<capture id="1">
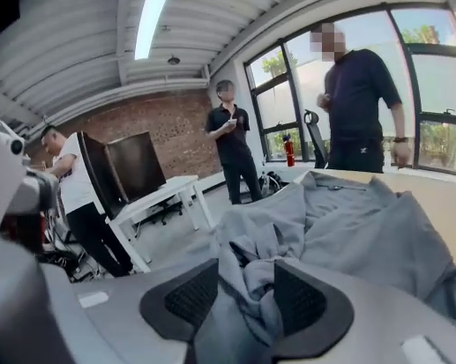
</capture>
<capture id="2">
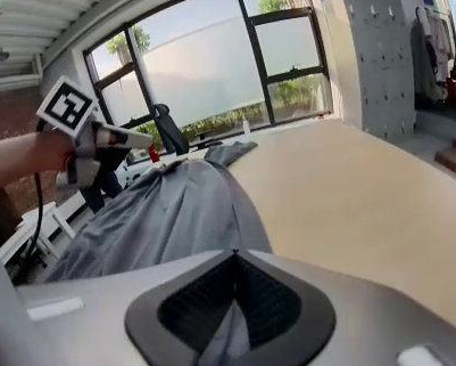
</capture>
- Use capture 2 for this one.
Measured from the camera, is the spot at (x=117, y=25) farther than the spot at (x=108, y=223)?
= Yes
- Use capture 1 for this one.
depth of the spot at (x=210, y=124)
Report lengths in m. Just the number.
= 1.32
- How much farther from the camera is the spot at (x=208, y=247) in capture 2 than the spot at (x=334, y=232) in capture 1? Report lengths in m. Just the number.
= 0.14
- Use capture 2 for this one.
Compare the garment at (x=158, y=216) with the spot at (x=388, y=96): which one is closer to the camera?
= garment at (x=158, y=216)
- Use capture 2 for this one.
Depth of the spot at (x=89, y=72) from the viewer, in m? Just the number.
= 2.03
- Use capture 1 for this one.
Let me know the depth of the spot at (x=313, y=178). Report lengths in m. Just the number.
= 0.34
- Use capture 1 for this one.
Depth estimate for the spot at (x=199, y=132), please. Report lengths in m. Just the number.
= 3.11
